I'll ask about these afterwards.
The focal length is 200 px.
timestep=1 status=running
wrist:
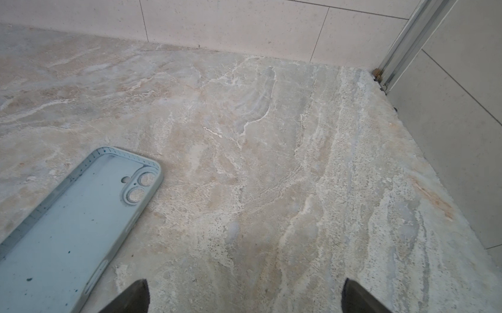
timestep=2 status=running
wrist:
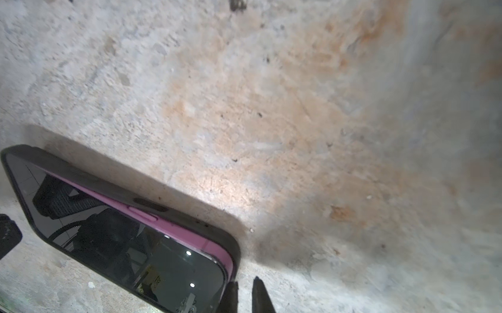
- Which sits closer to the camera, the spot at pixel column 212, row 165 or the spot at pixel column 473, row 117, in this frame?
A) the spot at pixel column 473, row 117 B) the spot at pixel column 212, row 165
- A
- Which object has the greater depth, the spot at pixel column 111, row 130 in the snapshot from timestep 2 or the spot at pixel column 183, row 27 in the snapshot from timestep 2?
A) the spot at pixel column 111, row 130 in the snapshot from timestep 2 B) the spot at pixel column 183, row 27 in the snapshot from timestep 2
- A
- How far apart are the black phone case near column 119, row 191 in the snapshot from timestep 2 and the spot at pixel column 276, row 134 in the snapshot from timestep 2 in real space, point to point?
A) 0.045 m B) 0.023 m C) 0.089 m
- C
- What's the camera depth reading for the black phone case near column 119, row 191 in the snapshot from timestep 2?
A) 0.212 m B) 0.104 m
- B
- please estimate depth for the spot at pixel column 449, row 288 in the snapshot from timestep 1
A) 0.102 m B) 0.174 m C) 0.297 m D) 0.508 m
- B
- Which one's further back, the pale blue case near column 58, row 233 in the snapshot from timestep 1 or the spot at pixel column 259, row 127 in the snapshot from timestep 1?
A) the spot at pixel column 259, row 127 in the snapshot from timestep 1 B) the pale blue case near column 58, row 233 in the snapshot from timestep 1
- A
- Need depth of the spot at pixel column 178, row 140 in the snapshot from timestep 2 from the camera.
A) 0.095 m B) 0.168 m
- A
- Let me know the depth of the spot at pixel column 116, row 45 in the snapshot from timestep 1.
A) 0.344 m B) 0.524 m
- A
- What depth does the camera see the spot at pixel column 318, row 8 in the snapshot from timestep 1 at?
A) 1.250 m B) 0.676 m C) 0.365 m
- C
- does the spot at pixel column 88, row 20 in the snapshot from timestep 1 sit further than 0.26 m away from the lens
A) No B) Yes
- B
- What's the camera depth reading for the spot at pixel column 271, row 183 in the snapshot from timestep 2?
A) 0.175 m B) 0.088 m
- B
